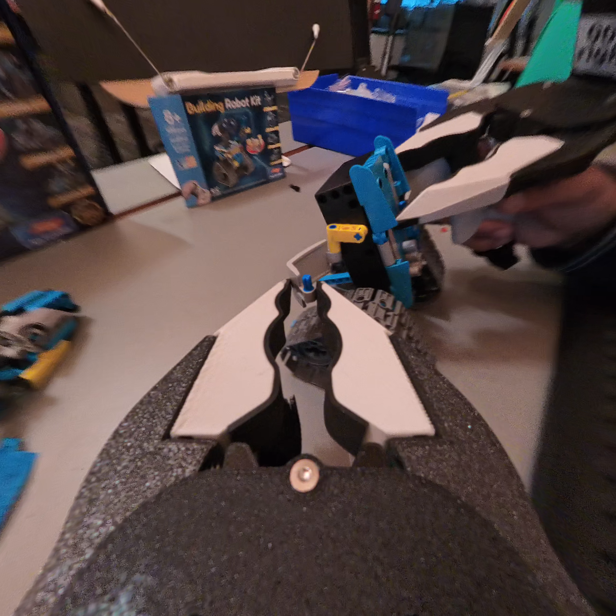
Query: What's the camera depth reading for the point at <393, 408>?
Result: Approximately 2.7 inches
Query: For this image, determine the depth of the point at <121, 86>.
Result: Approximately 11.5 inches
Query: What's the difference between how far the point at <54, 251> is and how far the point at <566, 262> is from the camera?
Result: Approximately 2.0 inches
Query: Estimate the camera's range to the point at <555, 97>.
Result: Approximately 6.7 inches
